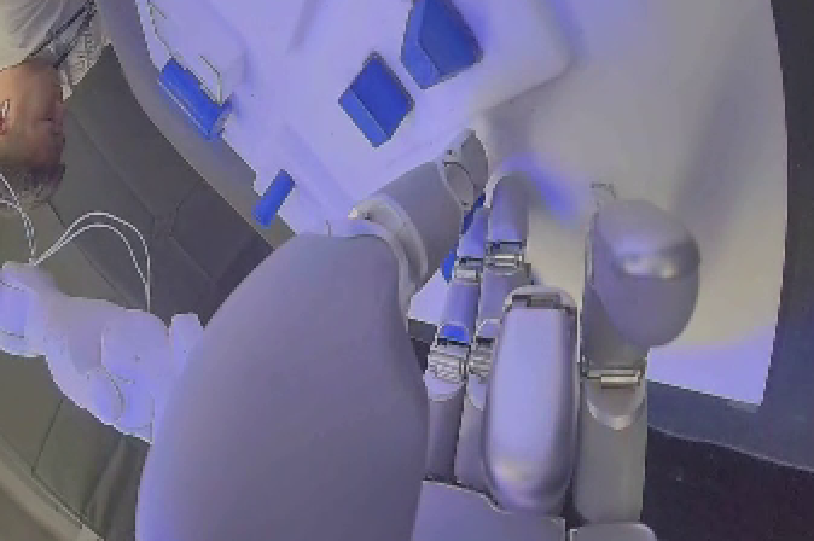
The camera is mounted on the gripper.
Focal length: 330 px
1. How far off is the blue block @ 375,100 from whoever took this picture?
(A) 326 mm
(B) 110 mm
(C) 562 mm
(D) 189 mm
B
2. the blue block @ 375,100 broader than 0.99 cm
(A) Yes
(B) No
A
